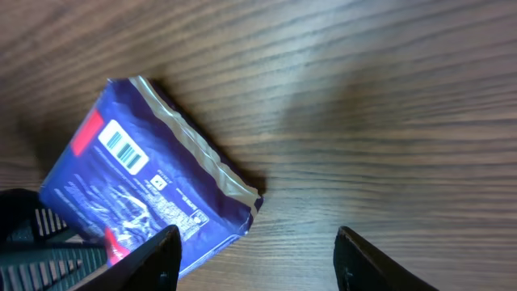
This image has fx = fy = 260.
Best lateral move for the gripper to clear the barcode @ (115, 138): right.
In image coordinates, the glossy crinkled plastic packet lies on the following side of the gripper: left.
